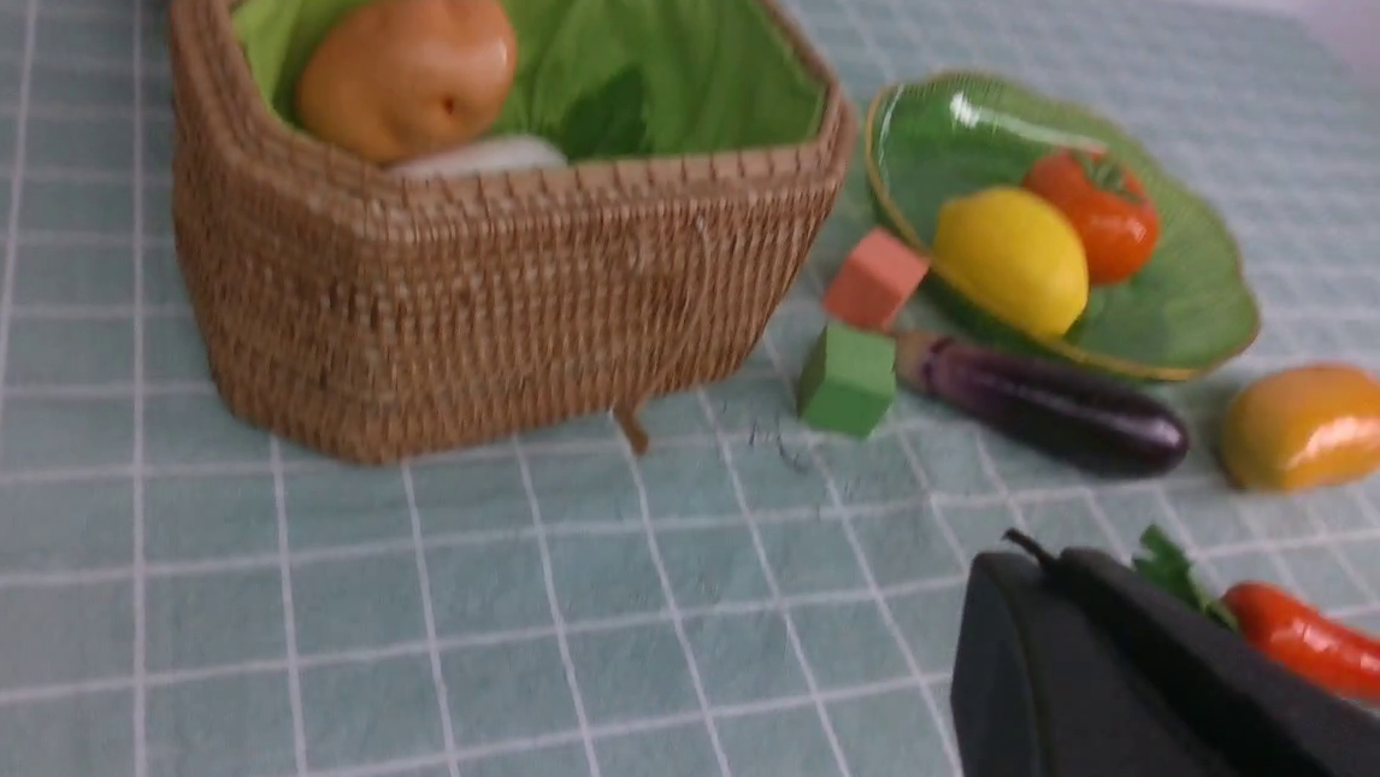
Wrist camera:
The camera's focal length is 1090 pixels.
Prompt: Is the mango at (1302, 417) lost if only the left half of the frame is kept?
Response: yes

Prompt: If the image were flipped so that up becomes down, which side of the eggplant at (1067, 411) would the mango be on, left or right?
Response: right

Prompt: If this photo were rotated 180 degrees, would the yellow lemon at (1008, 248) end up left of centre?
Response: yes

Prompt: Suppose the image is a map with north at the bottom. Is the yellow lemon north of the mango?
Response: no

Prompt: For the shortest reach from an image edge to the eggplant, should the arm enter from the left or right edge?
Response: right

